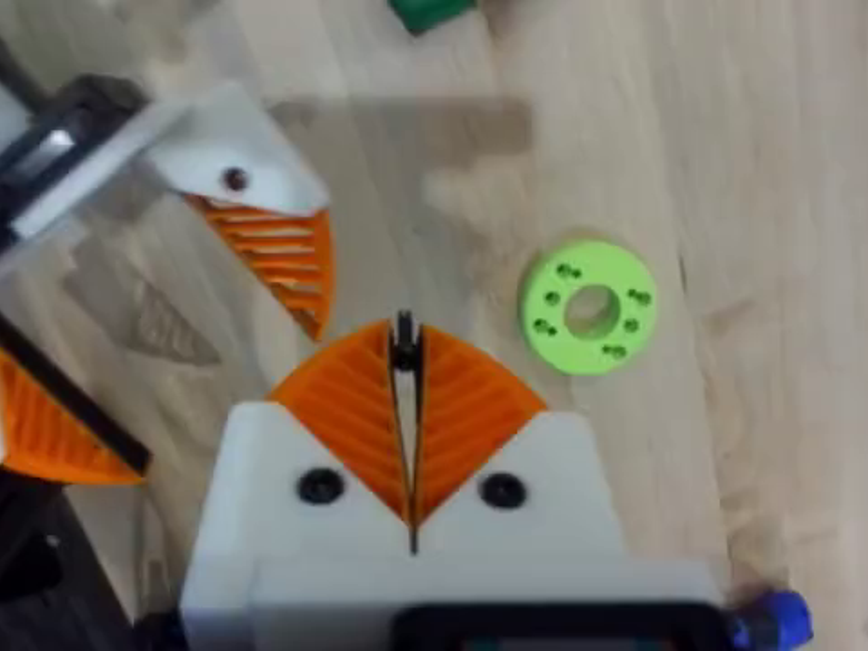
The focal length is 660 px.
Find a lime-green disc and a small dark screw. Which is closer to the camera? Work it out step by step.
Lime-green disc: at (586, 346), depth ≈ 43.3 cm
Small dark screw: at (320, 481), depth ≈ 14.0 cm
Compare the depths: 14.0 < 43.3
Closer to the camera: small dark screw
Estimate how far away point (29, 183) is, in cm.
20.9
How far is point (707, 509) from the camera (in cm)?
50.4
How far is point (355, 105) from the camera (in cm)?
39.5
